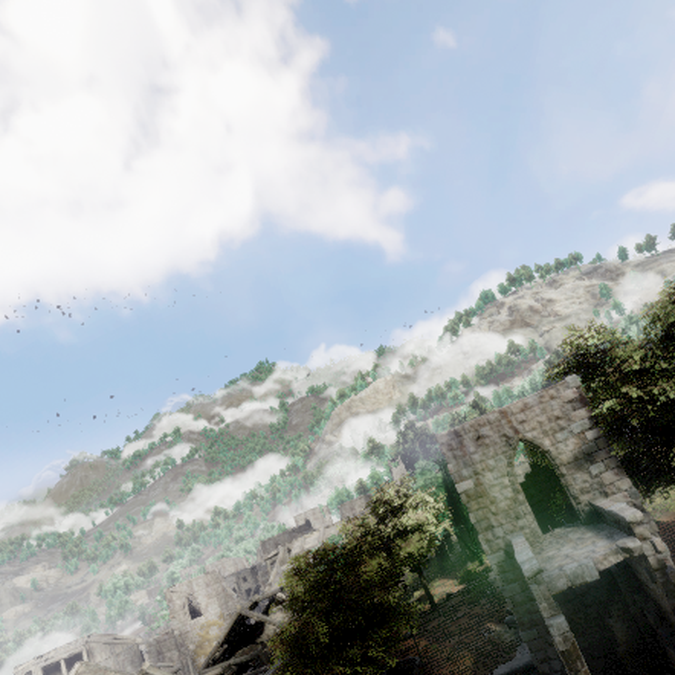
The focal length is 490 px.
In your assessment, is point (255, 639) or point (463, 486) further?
point (255, 639)

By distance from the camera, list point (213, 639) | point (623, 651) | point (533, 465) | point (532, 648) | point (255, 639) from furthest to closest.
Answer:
point (213, 639) → point (255, 639) → point (533, 465) → point (532, 648) → point (623, 651)

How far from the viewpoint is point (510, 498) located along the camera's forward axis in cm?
1807

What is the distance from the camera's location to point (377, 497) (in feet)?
96.1

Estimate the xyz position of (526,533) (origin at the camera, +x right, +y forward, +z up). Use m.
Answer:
(7.26, 17.57, -7.71)

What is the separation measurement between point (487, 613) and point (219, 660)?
69.9ft

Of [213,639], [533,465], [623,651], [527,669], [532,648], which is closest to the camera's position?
[623,651]

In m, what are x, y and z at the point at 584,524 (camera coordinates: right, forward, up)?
(9.33, 17.17, -7.23)

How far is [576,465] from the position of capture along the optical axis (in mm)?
17718

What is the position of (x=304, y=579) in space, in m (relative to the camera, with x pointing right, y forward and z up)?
(-1.27, 18.59, -9.84)

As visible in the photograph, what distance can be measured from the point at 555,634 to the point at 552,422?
856 cm

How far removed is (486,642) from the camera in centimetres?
2122

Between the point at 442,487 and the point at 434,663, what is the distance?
16660 mm

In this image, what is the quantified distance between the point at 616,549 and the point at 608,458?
556 centimetres

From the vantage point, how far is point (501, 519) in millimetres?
17956

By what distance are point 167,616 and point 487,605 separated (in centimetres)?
4981

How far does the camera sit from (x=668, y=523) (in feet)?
82.5

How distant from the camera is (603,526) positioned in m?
15.8

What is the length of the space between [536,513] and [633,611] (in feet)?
25.3

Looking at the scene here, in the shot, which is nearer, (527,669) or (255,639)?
(527,669)

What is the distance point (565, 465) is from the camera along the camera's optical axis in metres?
17.8

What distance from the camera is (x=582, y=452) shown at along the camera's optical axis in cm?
1777
